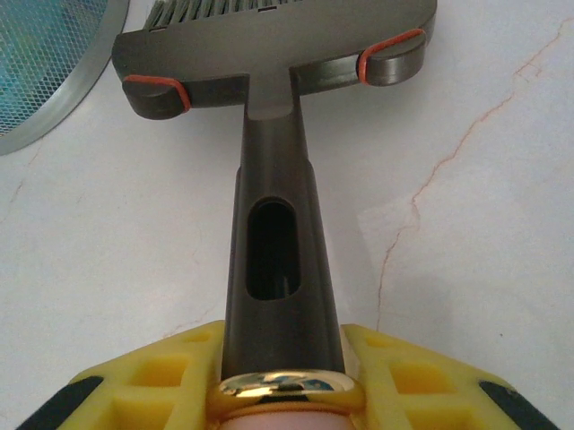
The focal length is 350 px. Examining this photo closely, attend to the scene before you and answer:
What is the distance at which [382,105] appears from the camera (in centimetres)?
17.2

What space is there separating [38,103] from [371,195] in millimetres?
225

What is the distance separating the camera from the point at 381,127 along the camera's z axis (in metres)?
0.170

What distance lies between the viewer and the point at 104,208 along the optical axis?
21.6 cm

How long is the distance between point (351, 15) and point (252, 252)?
112 mm

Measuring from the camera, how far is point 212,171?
0.196 metres

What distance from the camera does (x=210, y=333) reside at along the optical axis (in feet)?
0.273

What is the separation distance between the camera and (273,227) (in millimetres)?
95

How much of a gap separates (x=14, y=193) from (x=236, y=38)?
8.11 inches

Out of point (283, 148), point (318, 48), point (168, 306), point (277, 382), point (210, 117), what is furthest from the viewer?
point (210, 117)

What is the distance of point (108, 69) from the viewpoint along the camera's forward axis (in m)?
0.246

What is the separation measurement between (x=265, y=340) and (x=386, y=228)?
0.334 ft

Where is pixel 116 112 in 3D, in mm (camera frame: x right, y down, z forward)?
(-112, -68, 233)

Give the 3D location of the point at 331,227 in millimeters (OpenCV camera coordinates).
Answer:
(22, 6, 166)

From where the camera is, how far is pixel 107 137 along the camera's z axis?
0.230 m

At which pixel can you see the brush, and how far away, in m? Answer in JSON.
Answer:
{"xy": [273, 143], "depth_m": 0.109}

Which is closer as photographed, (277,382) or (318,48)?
(277,382)

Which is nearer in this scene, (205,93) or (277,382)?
(277,382)
